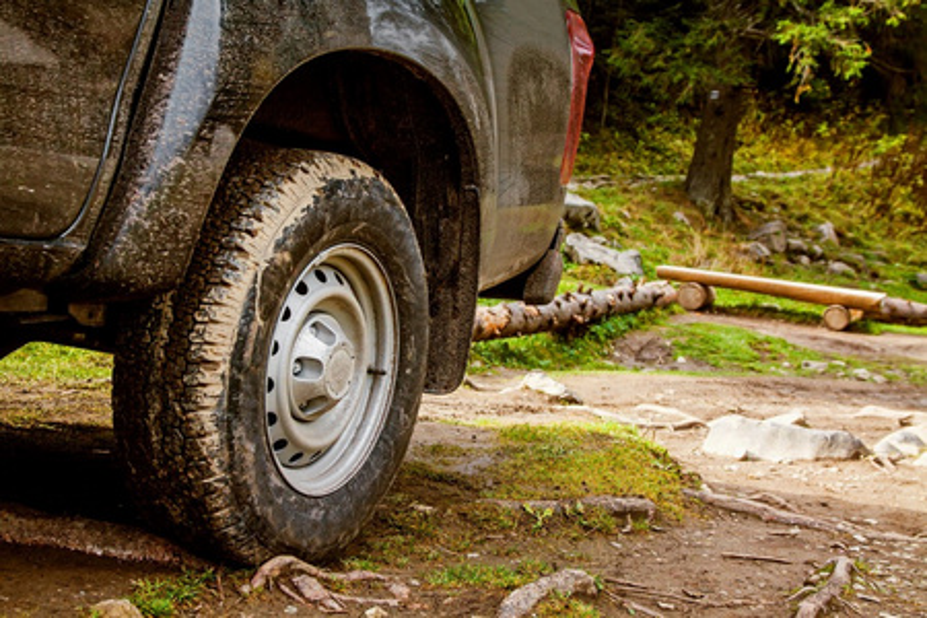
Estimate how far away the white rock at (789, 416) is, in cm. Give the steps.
Endpoints: (767, 419), (806, 423)
Physical size: about 27.2 cm
Size in the image = sqrt((806 - 767)^2 + (423 - 419)^2) = 39 px
Focal length: about 980 px
Depth = focal length * physical size / size in the image = 980 * 27.2 / 39 = 683.5 cm
